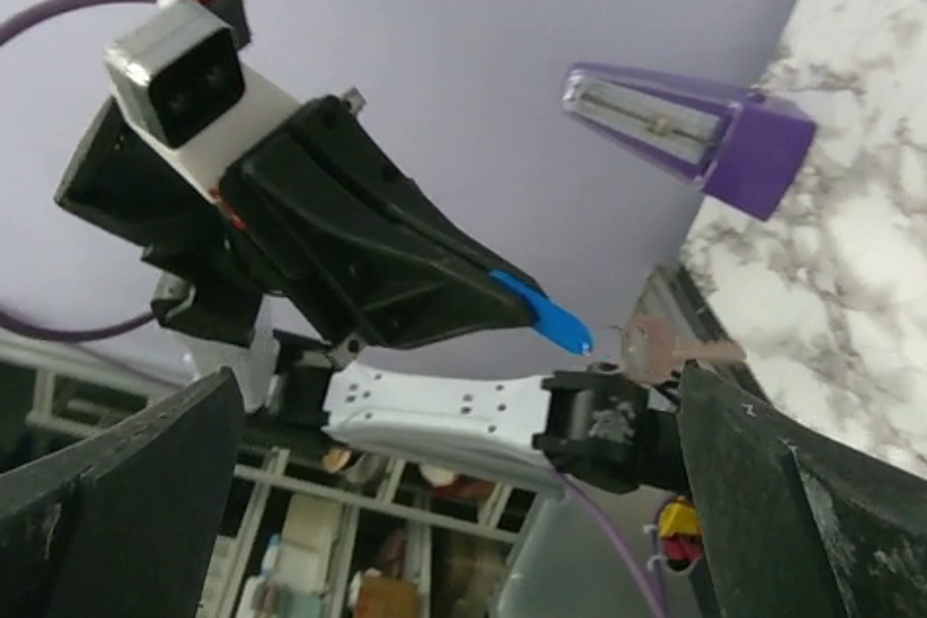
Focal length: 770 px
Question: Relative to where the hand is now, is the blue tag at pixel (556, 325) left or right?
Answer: Right

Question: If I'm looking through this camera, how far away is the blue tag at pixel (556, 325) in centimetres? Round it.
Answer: About 27 cm

